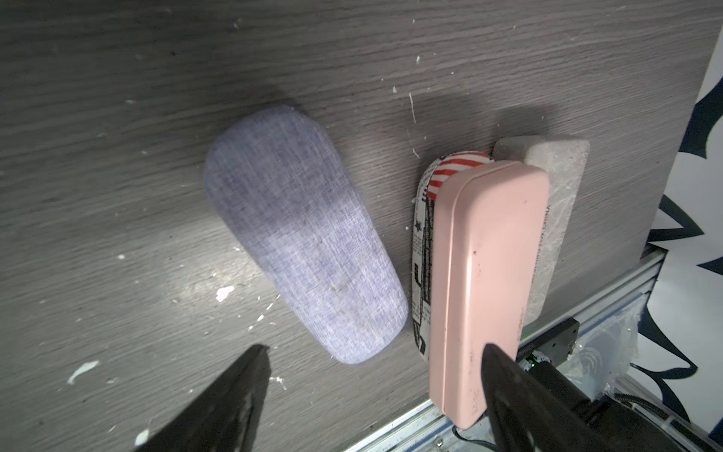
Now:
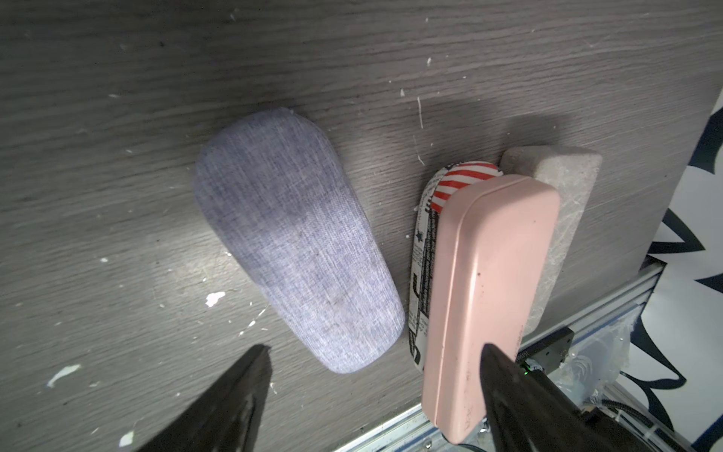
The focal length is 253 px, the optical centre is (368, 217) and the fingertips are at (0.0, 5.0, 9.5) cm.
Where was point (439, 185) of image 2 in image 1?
[433, 174]
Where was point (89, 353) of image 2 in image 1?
[107, 349]
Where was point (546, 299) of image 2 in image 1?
[547, 285]
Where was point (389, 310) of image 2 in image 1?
[392, 298]
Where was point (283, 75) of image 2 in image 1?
[283, 77]
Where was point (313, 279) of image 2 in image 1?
[317, 266]
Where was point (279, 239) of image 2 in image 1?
[285, 227]
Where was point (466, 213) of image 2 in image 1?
[459, 195]
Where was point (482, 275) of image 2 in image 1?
[478, 253]
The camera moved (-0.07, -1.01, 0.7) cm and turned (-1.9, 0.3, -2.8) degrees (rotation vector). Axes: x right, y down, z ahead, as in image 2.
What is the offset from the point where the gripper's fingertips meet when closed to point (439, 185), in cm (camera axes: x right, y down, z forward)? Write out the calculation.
Same point in image 1: (433, 174)
Lens distortion: small
With the camera's turn undone = (433, 174) rotated by (1.9, -0.3, 2.8) degrees = (434, 169)
Shift in y = 169 - 185 = -16 px
Pixels from centre = 169 - 217 = -48 px
Depth = (focal length * move down - pixels from centre * move ahead) / shift = (253 * (-1.01) - (-48) * 0.7) / (-16) = (-255.53 - (-33.6)) / (-16) = -221.93 / (-16) = 13.9 cm
Right of the camera = (x - centre x) * depth / focal length = (439 - 368) * 13.9 / 253 = 3.9 cm
Down from the camera = (y - centre y) * depth / focal length = (185 - 217) * 13.9 / 253 = -1.8 cm
From the fingertips = (right, down, depth) - fingertips = (3.9, -1.8, 13.9) - (0.0, 5.0, 9.5) = (3.9, -6.8, 4.4) cm
Between the fingers? no
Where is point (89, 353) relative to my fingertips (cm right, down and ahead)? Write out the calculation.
Same point in image 1: (107, 349)
Lens distortion: small
With the camera's turn undone = (107, 349) rotated by (1.9, -0.3, 2.8) degrees = (103, 326)
Shift in y = 326 - 353 = -27 px
Pixels from centre = 326 - 217 = 109 px
Depth = (focal length * move down - pixels from centre * move ahead) / shift = (253 * (-1.01) - 109 * 0.7) / (-27) = (-255.53 - 76.3) / (-27) = -331.83 / (-27) = 12.3 cm
Right of the camera ≈ -13.6 cm
Down from the camera ≈ 6.2 cm
From the fingertips = (right, down, depth) - fingertips = (-13.6, 6.2, 12.3) - (0.0, 5.0, 9.5) = (-13.6, 1.2, 2.8) cm
Between the fingers? no
